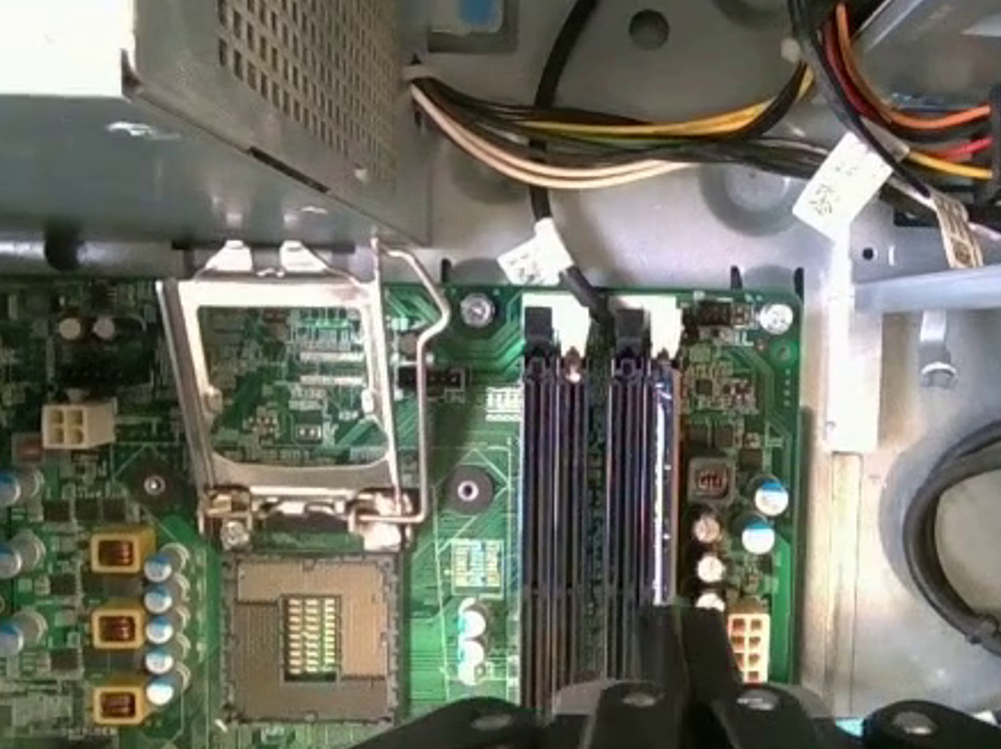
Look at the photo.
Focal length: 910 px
Which way, left or right, should the robot turn its wrist to bring the CPU socket seen at (308, 631) to the middle of the picture?
(1) right
(2) left
-> 2
From this camera angle, which side of the ram seen at (667, 493) should you search to find the CPU socket seen at (308, 631): right or left?
(1) right
(2) left
-> 2
